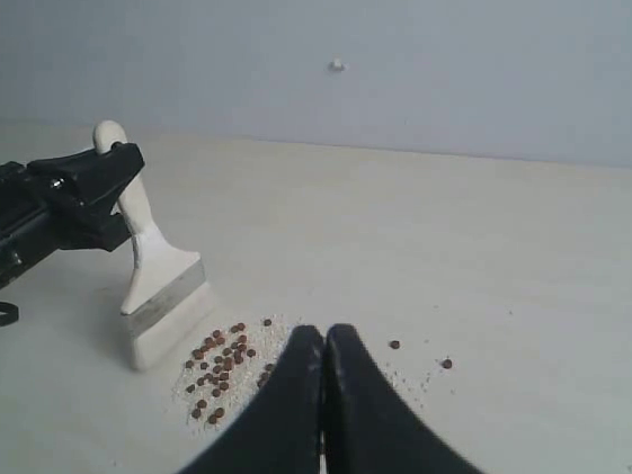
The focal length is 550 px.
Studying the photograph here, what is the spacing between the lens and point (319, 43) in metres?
0.725

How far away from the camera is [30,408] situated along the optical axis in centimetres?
54.1

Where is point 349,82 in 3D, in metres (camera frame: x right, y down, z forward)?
(0.046, -0.209, 0.742)

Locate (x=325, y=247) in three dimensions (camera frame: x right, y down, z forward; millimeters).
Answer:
(10, 12, 636)

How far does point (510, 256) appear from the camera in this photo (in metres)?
0.560

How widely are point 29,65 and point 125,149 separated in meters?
0.773

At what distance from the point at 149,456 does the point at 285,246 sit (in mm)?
269

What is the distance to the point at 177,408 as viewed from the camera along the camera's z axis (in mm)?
502

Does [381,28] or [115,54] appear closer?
[381,28]

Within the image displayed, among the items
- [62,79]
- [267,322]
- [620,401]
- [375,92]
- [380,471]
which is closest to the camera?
[380,471]

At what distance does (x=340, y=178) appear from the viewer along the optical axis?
2.449 ft

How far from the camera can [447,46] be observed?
64.5 centimetres

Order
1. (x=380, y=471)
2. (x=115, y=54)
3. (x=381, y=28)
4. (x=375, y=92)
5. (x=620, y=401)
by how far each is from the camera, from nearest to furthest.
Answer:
(x=380, y=471), (x=620, y=401), (x=381, y=28), (x=375, y=92), (x=115, y=54)

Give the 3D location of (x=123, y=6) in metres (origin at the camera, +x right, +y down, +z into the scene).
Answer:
(-0.294, -0.353, 0.841)

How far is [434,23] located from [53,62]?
720 millimetres

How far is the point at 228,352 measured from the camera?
53.9cm

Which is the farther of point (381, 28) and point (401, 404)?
point (381, 28)

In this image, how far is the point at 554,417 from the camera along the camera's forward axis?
1.374 feet

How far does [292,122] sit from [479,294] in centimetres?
42.7

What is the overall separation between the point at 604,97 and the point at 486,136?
5.51 inches

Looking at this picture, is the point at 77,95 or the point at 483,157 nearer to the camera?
the point at 483,157

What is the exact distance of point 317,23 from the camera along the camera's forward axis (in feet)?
2.324

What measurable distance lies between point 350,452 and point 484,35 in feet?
2.057
